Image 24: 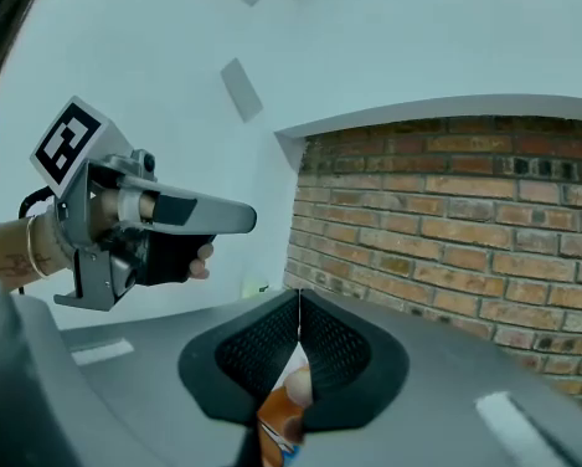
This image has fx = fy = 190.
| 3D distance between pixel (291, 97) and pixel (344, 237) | 21.4 in. |
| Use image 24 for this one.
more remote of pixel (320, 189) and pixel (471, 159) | Pixel (320, 189). |
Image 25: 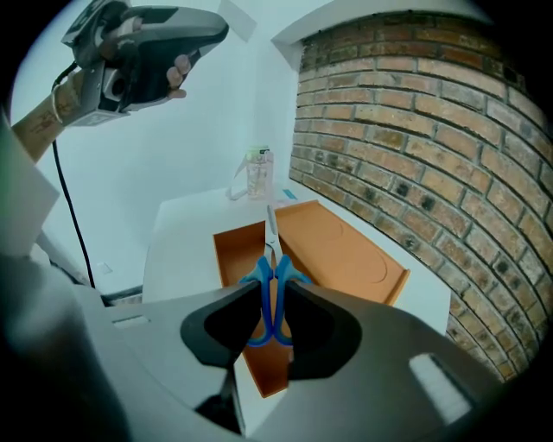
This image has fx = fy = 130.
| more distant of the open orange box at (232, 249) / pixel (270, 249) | The open orange box at (232, 249). |
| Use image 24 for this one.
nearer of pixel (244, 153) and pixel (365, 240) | Pixel (365, 240). |
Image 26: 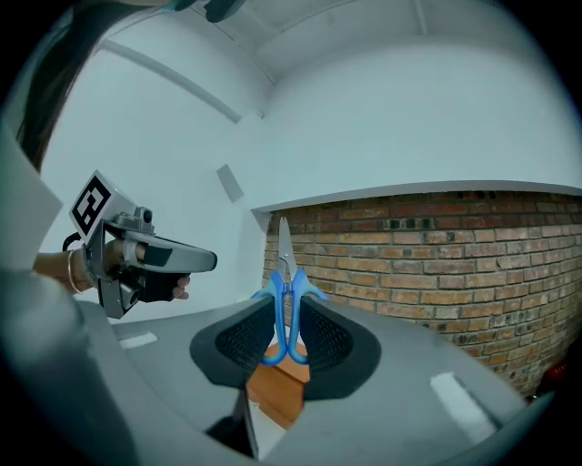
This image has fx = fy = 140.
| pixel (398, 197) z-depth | 19.8 in. |
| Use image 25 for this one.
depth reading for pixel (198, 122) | 14.7 in. |
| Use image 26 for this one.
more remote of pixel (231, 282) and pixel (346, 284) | Pixel (231, 282). |
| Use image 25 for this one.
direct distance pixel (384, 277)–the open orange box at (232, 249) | 10.9 in. |
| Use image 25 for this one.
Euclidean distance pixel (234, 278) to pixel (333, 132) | 21.1 in. |
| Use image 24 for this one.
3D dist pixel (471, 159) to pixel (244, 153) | 29.0 in. |
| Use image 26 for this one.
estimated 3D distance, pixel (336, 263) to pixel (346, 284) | 4.2 in. |
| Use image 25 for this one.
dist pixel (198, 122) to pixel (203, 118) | 0.9 in. |
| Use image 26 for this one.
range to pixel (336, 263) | 24.2 in. |
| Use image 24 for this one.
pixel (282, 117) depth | 23.7 in. |
